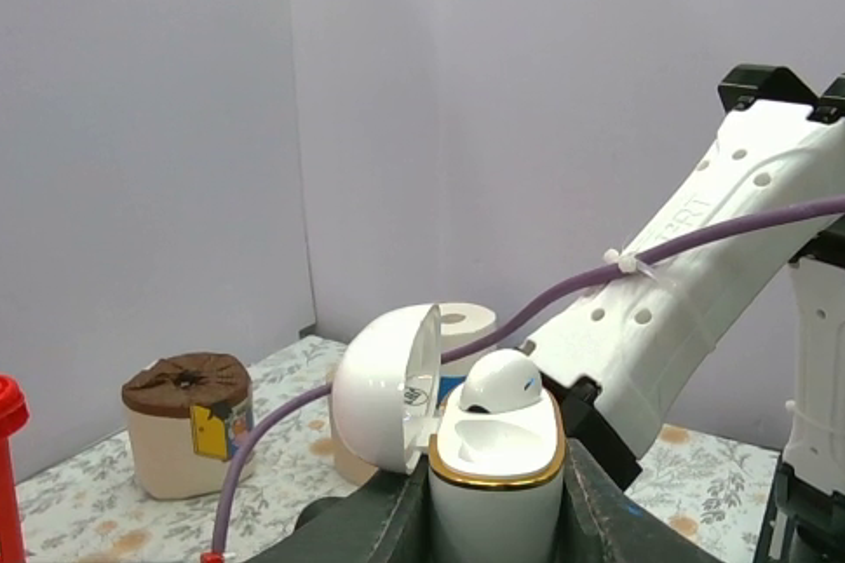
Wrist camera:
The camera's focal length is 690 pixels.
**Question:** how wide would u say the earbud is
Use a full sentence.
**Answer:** The physical width of the earbud comes out to 0.015 m.

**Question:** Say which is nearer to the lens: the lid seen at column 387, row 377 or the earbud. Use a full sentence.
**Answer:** Looking at the lid seen at column 387, row 377 and the earbud, the camera sits closer to the lid.

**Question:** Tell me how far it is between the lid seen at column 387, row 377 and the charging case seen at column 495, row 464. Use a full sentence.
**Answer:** The charging case seen at column 495, row 464 lies at a distance from the lid seen at column 387, row 377 of about 0.022 m.

